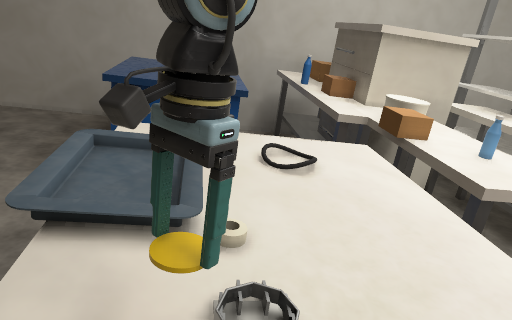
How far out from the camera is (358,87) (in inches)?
113.29

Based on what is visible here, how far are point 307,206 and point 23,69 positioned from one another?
4.32 meters

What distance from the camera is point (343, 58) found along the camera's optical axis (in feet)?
10.57

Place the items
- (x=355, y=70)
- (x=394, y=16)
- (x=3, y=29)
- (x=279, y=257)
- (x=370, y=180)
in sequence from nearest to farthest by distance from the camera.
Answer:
(x=279, y=257) → (x=370, y=180) → (x=355, y=70) → (x=3, y=29) → (x=394, y=16)

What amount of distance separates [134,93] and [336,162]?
45.49 inches

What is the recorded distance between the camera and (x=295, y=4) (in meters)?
4.26

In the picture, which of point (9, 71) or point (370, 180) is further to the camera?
point (9, 71)

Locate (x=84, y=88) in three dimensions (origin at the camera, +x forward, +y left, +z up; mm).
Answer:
(4279, 1989, 829)

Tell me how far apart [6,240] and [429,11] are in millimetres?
4831

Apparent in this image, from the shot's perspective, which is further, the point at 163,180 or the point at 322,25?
the point at 322,25

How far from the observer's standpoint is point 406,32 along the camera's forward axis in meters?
2.56

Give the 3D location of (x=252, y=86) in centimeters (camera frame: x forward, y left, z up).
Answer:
(453.7, 4.3, 90.4)

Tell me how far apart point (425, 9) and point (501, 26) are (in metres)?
1.09

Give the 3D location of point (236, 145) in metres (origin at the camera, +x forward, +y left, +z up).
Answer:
(0.341, 0.018, 0.013)

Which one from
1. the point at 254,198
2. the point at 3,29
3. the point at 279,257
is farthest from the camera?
the point at 3,29

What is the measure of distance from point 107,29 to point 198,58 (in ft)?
14.24

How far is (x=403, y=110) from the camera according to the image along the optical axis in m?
2.04

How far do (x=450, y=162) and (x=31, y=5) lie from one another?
4.28 metres

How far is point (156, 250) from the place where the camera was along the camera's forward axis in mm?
381

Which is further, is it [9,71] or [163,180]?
[9,71]

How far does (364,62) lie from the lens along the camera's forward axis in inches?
110.68

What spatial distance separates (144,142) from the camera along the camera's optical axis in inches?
45.18

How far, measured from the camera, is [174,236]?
16.12 inches
